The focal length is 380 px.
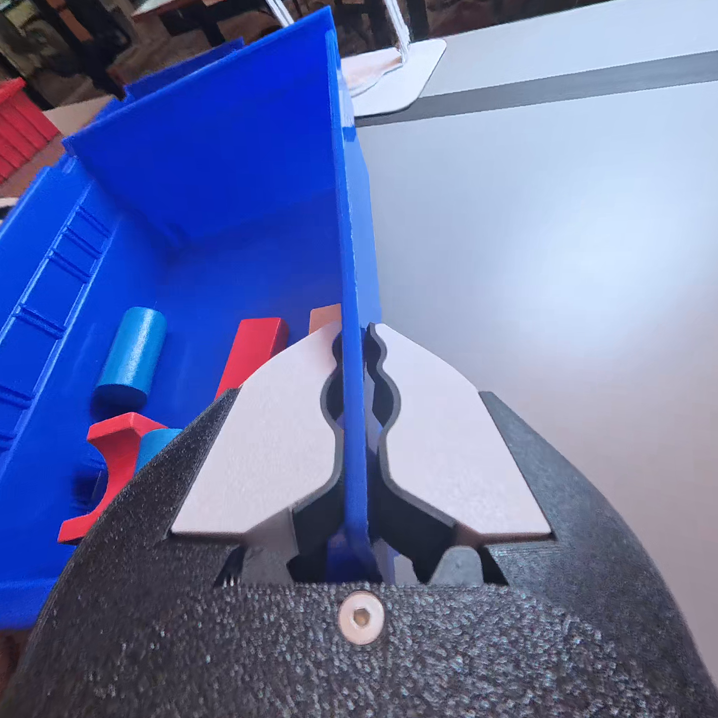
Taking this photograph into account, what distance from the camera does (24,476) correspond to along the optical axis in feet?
0.661

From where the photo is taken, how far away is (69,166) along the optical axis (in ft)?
0.901

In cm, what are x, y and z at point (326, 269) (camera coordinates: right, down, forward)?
(-2.2, -6.1, 25.8)

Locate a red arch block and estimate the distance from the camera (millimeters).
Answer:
[113, 472], 200 millimeters

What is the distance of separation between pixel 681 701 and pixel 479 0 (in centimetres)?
296.4

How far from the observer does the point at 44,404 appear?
0.714 feet

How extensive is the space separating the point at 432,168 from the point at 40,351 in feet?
1.166

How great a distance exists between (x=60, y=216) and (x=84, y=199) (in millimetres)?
27

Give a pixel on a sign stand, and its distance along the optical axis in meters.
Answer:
[394, 73], 0.499 meters

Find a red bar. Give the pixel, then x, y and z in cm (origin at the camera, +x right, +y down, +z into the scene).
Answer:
(251,354), at (-6.0, -0.3, 21.6)

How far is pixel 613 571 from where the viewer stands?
0.058 meters

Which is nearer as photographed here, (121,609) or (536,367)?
(121,609)

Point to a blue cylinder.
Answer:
[131, 356]

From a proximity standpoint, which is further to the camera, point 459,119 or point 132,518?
point 459,119

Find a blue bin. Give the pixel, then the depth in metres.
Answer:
(222, 172), 0.295 metres

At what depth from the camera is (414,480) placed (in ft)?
0.239

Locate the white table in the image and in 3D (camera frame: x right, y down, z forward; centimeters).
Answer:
(596, 290), at (15.9, -4.7, 25.2)

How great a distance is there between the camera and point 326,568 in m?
0.108

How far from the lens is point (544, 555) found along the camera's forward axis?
0.061 metres

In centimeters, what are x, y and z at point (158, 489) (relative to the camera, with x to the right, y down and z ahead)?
(-3.7, 2.4, 7.2)

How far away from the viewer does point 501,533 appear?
64mm

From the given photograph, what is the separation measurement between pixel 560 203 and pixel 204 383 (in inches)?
11.76

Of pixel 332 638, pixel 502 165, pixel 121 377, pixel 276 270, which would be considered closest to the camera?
pixel 332 638
